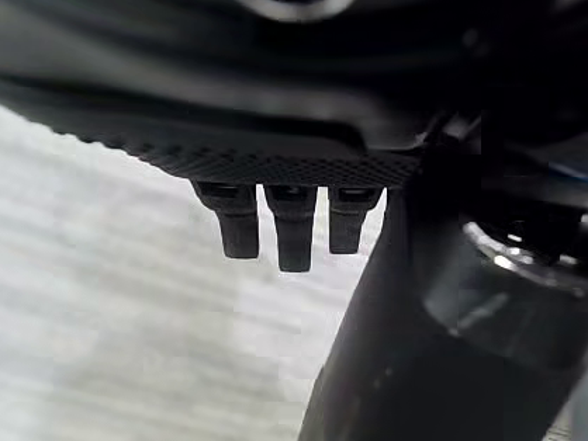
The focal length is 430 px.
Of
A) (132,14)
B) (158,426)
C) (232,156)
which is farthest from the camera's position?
(158,426)

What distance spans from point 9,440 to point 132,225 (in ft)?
0.946

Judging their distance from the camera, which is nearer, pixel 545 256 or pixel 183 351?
pixel 545 256

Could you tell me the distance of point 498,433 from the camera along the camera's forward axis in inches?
2.60

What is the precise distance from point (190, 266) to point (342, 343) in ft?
1.643

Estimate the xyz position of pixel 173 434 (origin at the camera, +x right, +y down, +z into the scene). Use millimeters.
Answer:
(-150, 269, 533)

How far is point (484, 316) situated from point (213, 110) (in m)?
0.050

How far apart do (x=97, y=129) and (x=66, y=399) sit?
574mm

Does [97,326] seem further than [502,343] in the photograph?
Yes

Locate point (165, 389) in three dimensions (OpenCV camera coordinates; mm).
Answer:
(-161, 215, 543)

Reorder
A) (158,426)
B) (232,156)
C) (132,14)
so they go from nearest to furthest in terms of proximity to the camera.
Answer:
(132,14), (232,156), (158,426)

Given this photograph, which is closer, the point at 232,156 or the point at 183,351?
the point at 232,156

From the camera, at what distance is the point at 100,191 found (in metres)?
0.577

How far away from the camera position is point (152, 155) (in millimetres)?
78

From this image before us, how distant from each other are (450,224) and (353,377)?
1.47 inches

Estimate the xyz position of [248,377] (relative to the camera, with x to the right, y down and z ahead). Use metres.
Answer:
(-0.060, 0.206, 0.553)

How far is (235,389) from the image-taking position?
1.803 ft

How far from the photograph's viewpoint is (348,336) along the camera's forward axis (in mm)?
86

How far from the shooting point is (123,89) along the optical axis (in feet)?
0.203

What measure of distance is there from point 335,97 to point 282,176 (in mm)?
27

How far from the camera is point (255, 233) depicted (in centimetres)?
16.4

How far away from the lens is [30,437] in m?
0.523

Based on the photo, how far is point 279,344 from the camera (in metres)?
0.564
